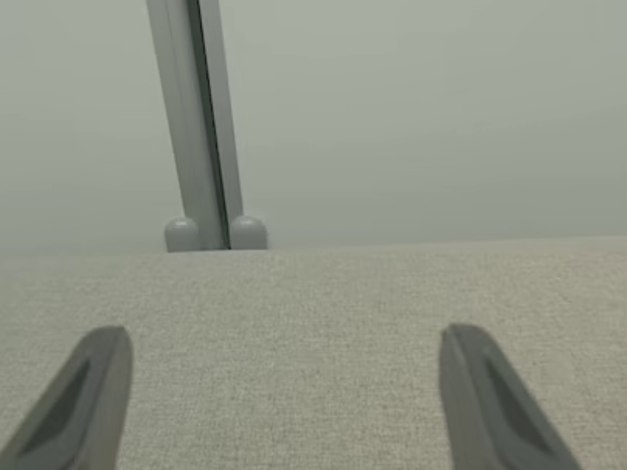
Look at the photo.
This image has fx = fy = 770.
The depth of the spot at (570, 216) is 32.5 inches.
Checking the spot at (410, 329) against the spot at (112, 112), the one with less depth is the spot at (410, 329).
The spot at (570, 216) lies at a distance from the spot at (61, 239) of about 22.1 inches.
